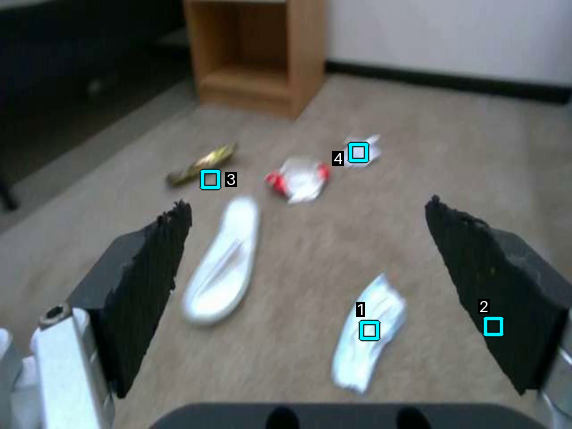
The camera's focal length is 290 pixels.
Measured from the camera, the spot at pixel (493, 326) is nine centimetres away.
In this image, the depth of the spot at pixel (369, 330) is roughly forty-three centimetres.
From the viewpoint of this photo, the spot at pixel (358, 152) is eighty centimetres away.
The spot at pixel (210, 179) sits seventy-seven centimetres from the camera.
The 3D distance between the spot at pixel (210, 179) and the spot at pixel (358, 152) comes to forty-one centimetres.
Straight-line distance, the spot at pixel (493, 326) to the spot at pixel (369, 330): thirty-six centimetres.
